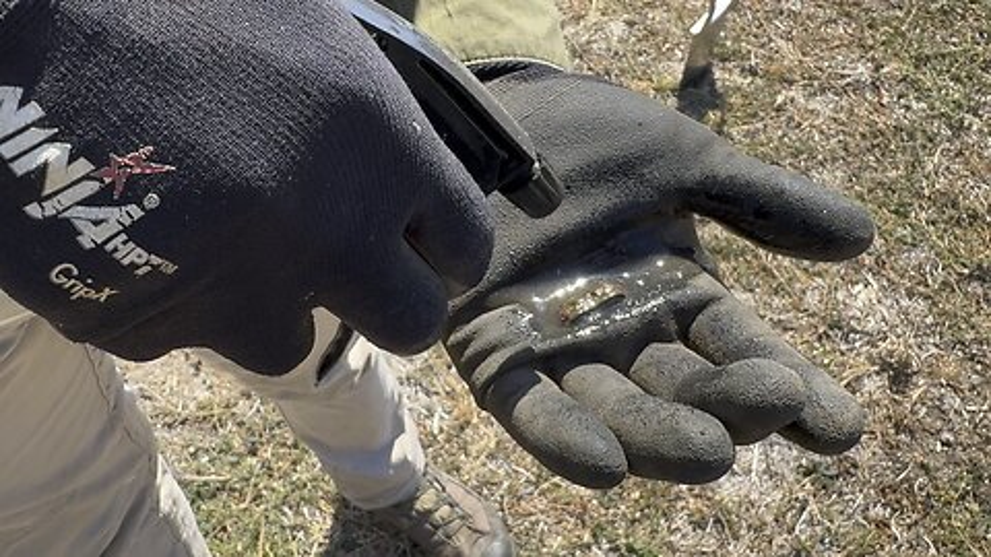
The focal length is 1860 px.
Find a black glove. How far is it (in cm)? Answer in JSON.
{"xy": [645, 298], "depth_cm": 74.6}
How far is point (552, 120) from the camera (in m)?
0.765
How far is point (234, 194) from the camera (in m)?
0.571
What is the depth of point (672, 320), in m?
0.743
